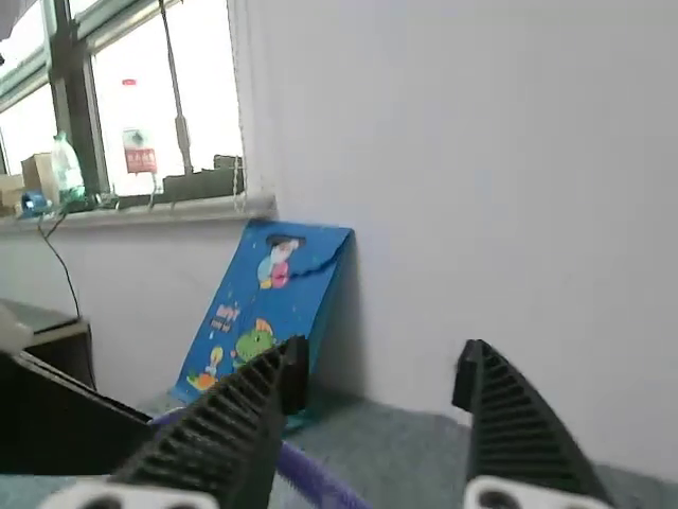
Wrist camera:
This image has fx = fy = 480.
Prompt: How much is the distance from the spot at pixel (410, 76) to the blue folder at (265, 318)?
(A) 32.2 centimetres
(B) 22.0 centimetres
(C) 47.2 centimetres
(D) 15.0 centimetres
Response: A

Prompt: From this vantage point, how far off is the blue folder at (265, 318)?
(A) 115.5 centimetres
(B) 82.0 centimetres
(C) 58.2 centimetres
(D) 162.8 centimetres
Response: C

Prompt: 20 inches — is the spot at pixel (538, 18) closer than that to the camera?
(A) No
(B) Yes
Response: B

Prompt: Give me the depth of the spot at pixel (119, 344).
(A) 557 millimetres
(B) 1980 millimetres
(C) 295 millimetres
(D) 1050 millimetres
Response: D

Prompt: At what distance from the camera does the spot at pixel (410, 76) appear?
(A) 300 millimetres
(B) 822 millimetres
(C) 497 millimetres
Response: C

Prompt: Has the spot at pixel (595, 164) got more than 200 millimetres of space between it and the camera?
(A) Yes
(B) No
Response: A

